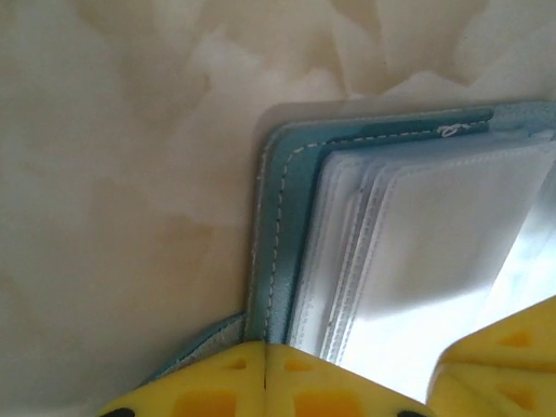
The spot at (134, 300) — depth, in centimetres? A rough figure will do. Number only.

7

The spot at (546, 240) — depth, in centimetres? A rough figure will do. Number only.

13

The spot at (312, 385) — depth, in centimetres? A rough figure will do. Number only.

7

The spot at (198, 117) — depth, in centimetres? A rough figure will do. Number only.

6

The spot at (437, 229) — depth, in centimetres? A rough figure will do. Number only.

9

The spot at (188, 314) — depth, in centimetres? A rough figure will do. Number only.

8

